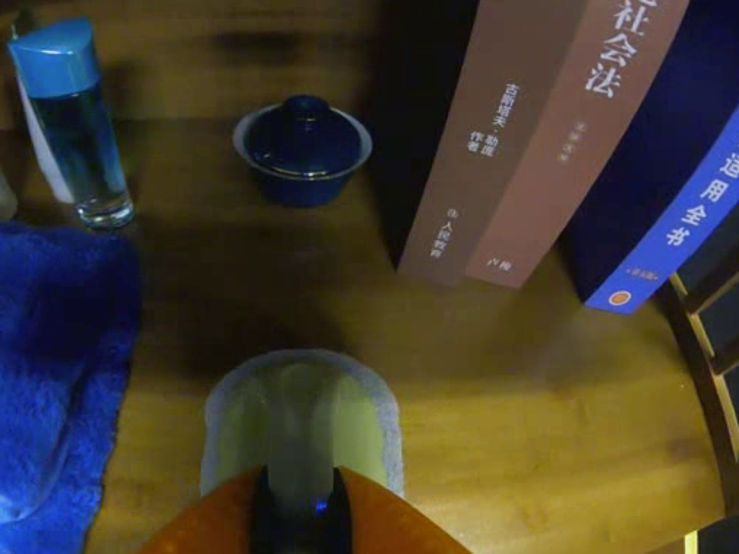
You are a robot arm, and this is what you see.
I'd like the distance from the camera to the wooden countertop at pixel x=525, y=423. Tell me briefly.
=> 21.3 cm, roughly.
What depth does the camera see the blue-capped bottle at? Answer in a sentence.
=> The depth is 18.1 cm.
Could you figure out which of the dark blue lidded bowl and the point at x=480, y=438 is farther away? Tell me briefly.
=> The dark blue lidded bowl, by depth.
